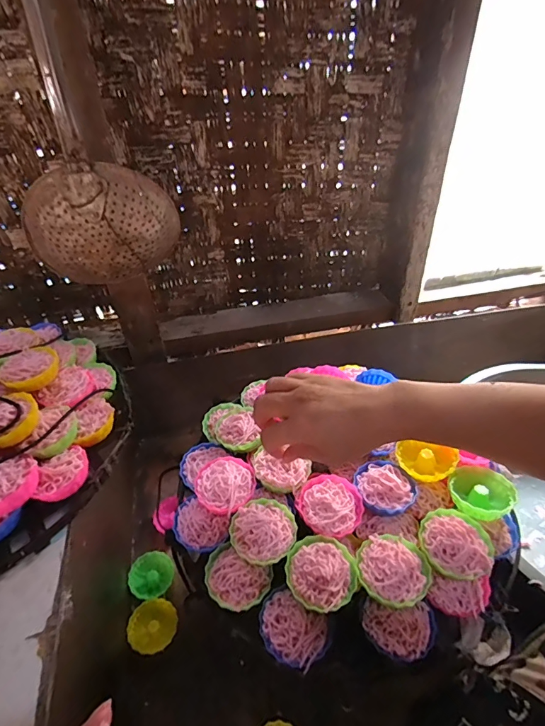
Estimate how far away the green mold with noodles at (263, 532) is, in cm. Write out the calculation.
Opposite edges: (229, 531), (297, 531)
Physical span ≈ 6.5 cm
Apparent span = 297 - 229 = 68 px
Focal length ≈ 400 px
Depth = focal length · physical span / apparent span = 400 · 6.5 / 68 = 38.2 cm
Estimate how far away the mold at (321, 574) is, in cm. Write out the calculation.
Opposite edges: (321, 536), (321, 612)
Physical span ≈ 6.7 cm
Apparent span = 612 - 536 = 76 px
Depth = focal length · physical span / apparent span = 400 · 6.7 / 76 = 35.3 cm
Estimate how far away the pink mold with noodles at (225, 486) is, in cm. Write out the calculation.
Opposite edges: (194, 485), (256, 485)
Physical span ≈ 6.5 cm
Apparent span = 256 - 194 = 62 px
Depth = focal length · physical span / apparent span = 400 · 6.5 / 62 = 41.9 cm
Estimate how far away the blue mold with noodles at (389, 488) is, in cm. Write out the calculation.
Opposite edges: (354, 483), (414, 483)
Physical span ≈ 6.3 cm
Apparent span = 414 - 354 = 60 px
Depth = focal length · physical span / apparent span = 400 · 6.3 / 60 = 42.0 cm
